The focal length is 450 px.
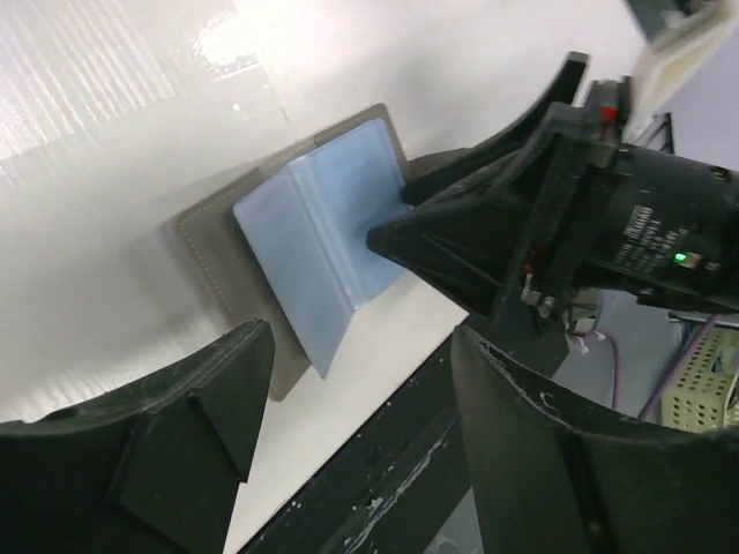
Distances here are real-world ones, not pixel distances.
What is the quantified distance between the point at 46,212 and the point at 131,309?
5.0cm

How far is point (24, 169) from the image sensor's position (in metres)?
0.168

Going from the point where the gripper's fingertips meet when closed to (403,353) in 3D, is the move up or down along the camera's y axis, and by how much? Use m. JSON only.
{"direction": "down", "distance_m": 0.034}

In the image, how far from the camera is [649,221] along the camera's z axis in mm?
185

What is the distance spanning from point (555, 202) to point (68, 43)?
19.9 cm

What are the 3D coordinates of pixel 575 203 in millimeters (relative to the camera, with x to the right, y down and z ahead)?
(83, -32, 185)

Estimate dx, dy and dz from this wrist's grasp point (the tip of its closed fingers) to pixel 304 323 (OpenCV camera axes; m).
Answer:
(-0.033, 0.007, 0.094)

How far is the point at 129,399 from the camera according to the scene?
0.268 ft

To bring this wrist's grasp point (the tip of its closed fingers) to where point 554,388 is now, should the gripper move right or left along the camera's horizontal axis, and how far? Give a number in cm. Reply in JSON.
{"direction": "right", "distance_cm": 4.0}

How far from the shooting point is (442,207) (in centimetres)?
21.5

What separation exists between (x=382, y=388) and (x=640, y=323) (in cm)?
47.2

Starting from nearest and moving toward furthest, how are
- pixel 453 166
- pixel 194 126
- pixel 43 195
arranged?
pixel 43 195, pixel 194 126, pixel 453 166

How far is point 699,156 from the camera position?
24.21 inches

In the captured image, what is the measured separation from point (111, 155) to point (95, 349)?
82 mm

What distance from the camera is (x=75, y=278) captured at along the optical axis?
0.183 m

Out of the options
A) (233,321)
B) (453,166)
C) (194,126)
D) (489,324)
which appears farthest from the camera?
(489,324)

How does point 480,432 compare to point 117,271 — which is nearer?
point 480,432

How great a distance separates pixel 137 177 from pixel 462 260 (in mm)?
153

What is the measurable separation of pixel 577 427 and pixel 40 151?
0.202m

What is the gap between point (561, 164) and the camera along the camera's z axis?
166mm

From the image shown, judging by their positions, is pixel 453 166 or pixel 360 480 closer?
pixel 453 166

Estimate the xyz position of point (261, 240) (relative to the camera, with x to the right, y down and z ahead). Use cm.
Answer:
(-5.6, -2.0, 22.4)

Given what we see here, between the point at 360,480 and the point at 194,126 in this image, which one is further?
the point at 360,480

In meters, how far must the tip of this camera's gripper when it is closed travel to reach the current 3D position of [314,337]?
0.104

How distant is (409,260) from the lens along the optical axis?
239mm

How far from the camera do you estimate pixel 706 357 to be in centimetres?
69.8

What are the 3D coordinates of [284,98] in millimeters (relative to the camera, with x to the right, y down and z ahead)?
(-47, -96, 236)
